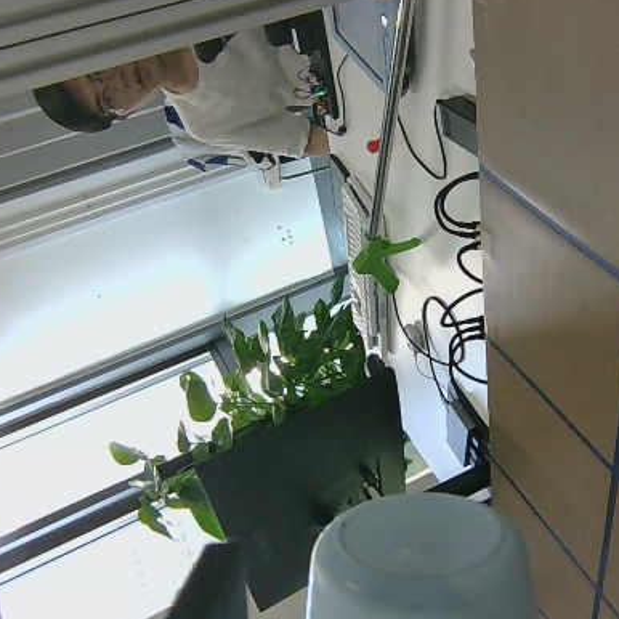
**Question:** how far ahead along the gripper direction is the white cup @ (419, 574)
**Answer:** Looks like 0.034 m.

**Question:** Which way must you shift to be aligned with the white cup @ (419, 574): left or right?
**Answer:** Looks like left.

